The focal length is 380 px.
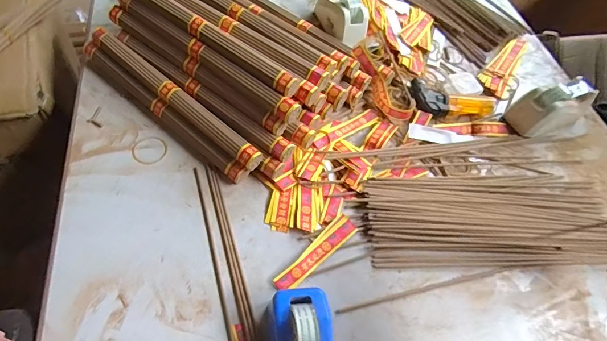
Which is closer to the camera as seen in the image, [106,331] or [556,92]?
[106,331]

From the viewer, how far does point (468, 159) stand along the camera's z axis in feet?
1.822

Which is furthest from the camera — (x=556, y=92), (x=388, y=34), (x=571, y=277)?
(x=388, y=34)

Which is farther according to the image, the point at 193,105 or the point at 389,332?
the point at 193,105

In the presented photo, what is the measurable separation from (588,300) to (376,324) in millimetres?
254

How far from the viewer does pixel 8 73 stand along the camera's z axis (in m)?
0.550

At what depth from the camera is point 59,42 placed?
70.9cm

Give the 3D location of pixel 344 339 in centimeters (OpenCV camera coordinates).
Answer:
(4.1, 17.5, 39.2)

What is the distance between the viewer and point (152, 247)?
1.324 feet

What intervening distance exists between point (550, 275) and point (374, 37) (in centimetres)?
41.8

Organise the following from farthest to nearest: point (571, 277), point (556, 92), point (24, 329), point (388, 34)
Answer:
1. point (388, 34)
2. point (556, 92)
3. point (571, 277)
4. point (24, 329)

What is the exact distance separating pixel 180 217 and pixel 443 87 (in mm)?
459

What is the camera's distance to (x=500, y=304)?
0.447 m

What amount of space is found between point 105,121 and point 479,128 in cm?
53.2

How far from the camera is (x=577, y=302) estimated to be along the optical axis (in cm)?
46.4

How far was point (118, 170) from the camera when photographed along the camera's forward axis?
450 millimetres

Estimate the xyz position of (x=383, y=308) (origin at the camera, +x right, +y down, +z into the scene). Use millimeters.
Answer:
(85, 151, 419)

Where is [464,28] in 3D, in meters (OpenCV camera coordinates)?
(0.283, -0.254, 0.716)

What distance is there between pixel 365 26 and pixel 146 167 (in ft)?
1.344

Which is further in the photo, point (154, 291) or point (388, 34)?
point (388, 34)

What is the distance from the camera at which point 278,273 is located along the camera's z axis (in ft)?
1.362

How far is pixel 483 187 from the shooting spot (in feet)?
1.752

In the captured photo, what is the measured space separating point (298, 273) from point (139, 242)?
182 millimetres
